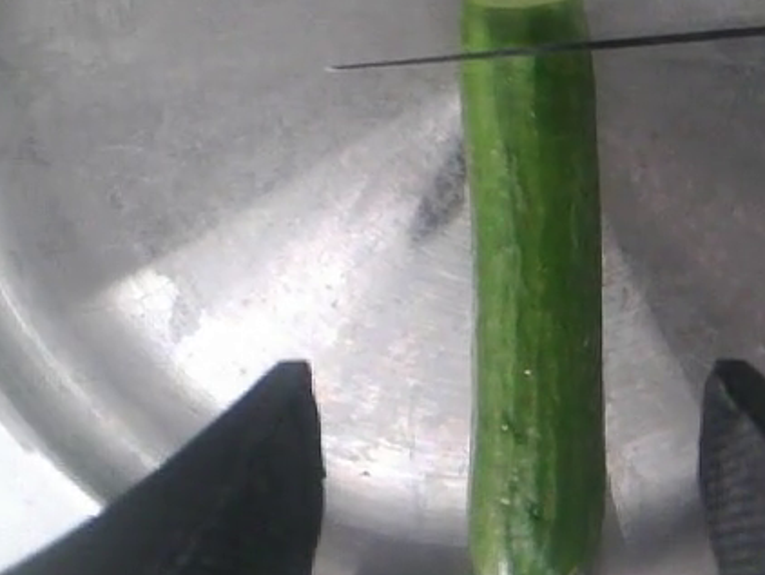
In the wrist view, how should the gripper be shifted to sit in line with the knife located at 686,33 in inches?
1.5 inches right and 1.4 inches up
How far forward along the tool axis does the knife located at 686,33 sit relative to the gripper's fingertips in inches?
around 3.7 inches
